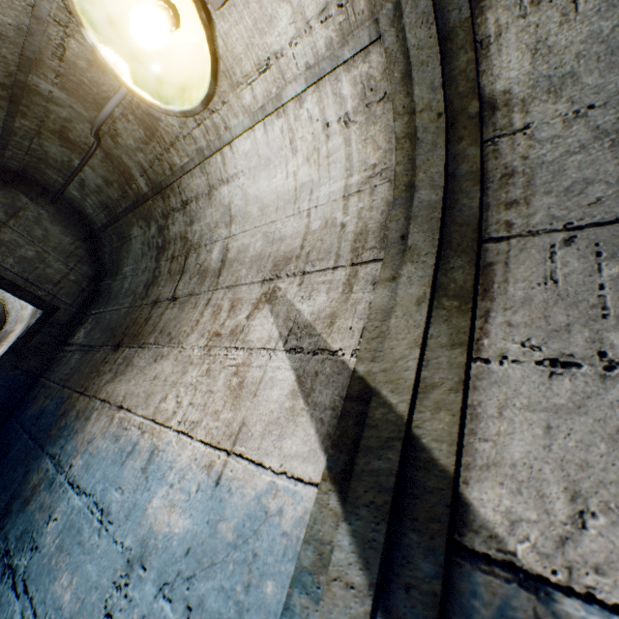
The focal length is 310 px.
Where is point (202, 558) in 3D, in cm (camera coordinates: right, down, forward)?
(-26, 61, 76)

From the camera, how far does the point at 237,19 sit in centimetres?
127

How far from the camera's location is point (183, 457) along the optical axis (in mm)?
1015

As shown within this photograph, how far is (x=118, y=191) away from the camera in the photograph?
8.18 feet

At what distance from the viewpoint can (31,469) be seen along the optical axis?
1680 mm

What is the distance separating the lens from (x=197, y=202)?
1.96m

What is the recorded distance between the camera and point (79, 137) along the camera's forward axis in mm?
2184

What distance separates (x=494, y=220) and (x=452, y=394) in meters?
0.49

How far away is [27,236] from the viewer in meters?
2.83

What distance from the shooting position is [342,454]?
665 mm

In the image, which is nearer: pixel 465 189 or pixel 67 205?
pixel 465 189

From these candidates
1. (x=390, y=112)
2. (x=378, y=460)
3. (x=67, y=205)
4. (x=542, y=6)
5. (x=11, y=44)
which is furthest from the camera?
(x=67, y=205)

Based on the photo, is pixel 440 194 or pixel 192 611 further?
pixel 440 194

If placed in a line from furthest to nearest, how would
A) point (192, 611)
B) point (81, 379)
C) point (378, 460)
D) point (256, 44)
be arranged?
1. point (81, 379)
2. point (256, 44)
3. point (192, 611)
4. point (378, 460)

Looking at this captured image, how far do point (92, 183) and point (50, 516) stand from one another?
244 centimetres

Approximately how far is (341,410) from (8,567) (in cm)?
159

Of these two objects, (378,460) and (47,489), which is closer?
(378,460)

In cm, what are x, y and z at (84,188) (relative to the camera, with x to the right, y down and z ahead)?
(-196, -106, 269)

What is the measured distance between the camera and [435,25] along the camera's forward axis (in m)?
0.92

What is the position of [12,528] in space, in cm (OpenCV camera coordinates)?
(-136, 100, 141)

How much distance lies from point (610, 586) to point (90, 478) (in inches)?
62.9

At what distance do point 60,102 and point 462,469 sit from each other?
9.09 feet

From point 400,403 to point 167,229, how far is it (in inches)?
84.9
